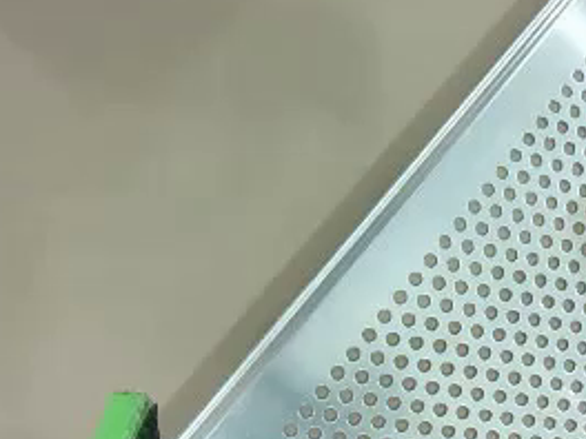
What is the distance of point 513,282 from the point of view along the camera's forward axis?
26.9 centimetres

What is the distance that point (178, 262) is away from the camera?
0.261m

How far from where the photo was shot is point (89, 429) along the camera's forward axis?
0.253m

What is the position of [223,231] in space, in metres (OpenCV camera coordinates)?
(-0.023, 0.004, 0.263)

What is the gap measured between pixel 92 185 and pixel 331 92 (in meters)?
0.086

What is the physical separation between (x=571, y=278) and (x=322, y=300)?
3.49 inches

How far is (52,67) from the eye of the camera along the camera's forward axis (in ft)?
0.865

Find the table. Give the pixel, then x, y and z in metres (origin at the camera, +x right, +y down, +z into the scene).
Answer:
(236, 29), at (-0.020, -0.065, 0.270)

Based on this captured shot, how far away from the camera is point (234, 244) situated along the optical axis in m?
0.263

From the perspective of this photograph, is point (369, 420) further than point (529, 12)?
No

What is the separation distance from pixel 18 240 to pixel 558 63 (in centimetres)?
19.9

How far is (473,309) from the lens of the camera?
267 millimetres

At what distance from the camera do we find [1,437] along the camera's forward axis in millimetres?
250

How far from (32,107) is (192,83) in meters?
0.055

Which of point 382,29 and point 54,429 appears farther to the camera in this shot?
point 382,29

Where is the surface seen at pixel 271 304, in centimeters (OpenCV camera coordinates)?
(-0.7, 2.8, 26.3)

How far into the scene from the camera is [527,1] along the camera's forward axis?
0.281m

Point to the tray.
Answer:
(567, 231)
